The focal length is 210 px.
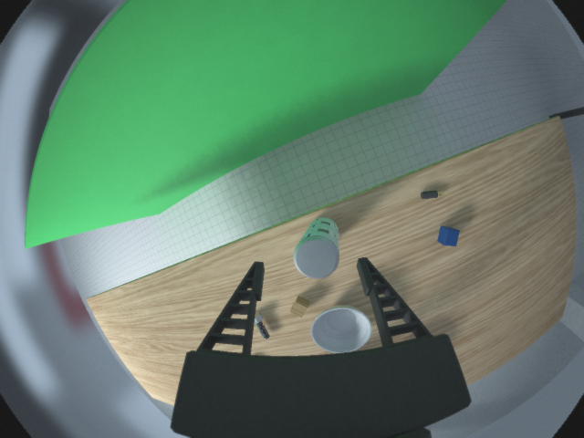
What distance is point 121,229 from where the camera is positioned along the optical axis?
5.278 ft

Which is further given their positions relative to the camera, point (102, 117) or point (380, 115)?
point (380, 115)

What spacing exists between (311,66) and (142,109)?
0.432 m

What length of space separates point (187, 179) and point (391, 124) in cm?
115.8

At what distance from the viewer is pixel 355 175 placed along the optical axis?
1.119 m

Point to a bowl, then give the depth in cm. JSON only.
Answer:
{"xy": [340, 328], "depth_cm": 38.3}

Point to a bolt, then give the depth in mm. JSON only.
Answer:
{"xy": [261, 326], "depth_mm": 404}

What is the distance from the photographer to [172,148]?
0.599 meters

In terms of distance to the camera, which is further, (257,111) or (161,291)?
(257,111)

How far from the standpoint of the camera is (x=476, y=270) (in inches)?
12.09

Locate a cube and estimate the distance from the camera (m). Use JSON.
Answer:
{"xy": [448, 235], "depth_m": 0.288}

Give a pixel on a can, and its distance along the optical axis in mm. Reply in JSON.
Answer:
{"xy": [318, 249], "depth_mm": 230}

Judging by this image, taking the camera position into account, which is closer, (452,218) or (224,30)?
(224,30)

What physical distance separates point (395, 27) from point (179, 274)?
0.825 m

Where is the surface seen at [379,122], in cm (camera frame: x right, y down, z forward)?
(49.0, -54.2, 103.7)

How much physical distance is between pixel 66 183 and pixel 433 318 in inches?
39.91

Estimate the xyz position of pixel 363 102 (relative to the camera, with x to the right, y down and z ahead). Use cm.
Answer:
(34.8, -56.6, 88.1)

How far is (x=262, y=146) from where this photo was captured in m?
1.036

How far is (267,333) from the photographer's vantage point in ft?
1.349

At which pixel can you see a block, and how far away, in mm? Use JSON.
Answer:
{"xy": [299, 306], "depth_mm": 367}

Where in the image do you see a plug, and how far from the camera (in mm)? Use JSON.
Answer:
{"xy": [431, 194], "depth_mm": 300}

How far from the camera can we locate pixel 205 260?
0.424 metres

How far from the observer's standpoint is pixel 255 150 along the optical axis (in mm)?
1046
